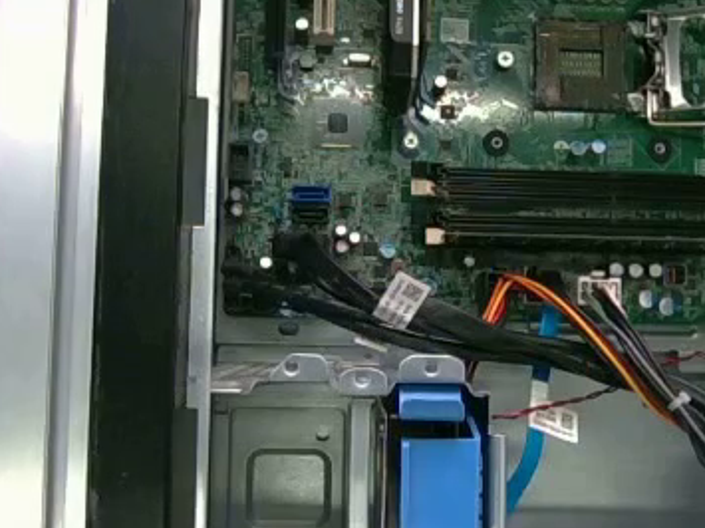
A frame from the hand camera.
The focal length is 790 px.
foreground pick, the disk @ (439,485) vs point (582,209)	disk @ (439,485)
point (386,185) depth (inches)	13.8
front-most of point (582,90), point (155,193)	point (155,193)
